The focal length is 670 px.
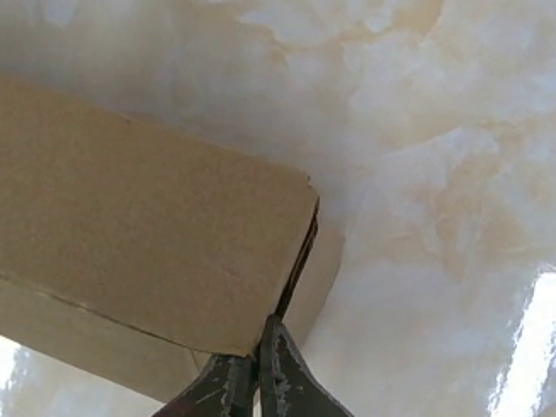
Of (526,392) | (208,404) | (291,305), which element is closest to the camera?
(208,404)

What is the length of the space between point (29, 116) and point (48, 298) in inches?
1.92

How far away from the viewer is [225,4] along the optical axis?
0.248 m

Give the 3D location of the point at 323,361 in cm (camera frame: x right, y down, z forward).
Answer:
(1.6, 5.5, 23.7)

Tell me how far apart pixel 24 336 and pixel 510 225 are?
16.1 cm

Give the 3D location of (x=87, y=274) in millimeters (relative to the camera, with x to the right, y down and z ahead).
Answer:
(-38, 13, 131)

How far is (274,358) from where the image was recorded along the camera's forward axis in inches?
4.61

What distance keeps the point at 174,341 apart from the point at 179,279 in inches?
0.53

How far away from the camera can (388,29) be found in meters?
0.239

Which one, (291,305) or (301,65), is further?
(301,65)

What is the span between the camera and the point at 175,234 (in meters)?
0.139

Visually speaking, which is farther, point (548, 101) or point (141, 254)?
point (548, 101)

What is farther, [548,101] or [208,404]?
[548,101]

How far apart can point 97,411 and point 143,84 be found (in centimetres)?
12.5

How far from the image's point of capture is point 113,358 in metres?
0.144

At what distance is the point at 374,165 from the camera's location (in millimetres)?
238

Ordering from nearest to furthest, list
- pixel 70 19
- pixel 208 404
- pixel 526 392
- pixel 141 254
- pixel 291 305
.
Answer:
pixel 208 404, pixel 141 254, pixel 291 305, pixel 526 392, pixel 70 19

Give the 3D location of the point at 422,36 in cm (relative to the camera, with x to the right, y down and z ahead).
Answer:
(5.1, -6.0, 23.7)

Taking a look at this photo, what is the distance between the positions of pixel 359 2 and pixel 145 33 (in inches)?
3.13

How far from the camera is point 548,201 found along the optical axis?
8.99 inches

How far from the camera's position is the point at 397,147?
9.32 inches

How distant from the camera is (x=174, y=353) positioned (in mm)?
129

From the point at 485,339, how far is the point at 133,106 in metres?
0.153
